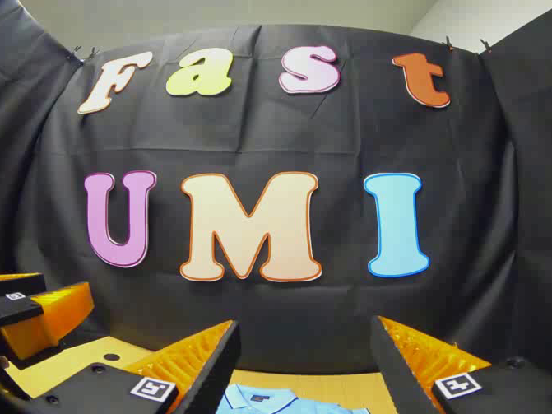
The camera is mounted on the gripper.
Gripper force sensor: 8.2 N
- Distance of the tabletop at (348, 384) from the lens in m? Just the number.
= 0.510
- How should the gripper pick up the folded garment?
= Pinch the fabric gently
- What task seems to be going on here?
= The gripper seems to be about to handle or fold a piece of clothing on the table.
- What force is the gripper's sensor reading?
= The gripper's force sensor reads 8.2 N.
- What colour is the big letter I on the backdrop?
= Light blue
